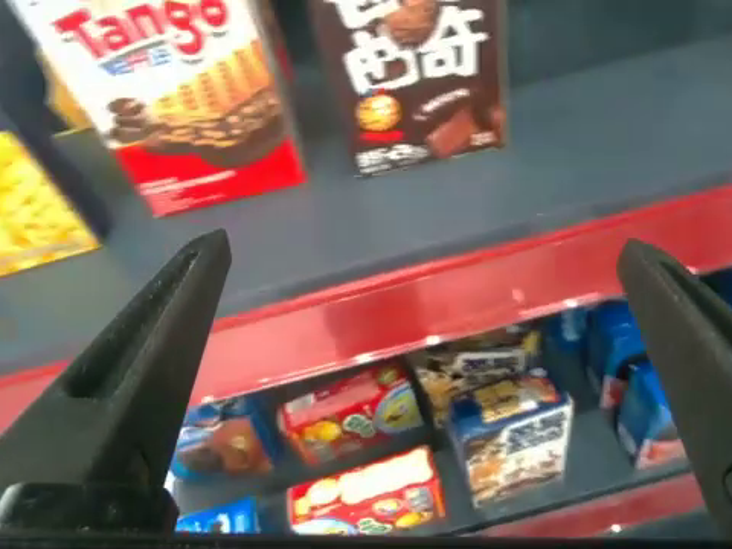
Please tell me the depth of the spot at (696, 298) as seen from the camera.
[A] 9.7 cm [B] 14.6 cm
[A]
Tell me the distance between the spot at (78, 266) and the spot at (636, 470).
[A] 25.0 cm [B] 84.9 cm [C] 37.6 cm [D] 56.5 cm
[D]
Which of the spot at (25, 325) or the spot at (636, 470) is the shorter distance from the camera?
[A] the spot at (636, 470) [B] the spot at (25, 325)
[B]
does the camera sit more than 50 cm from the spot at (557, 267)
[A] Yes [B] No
[B]
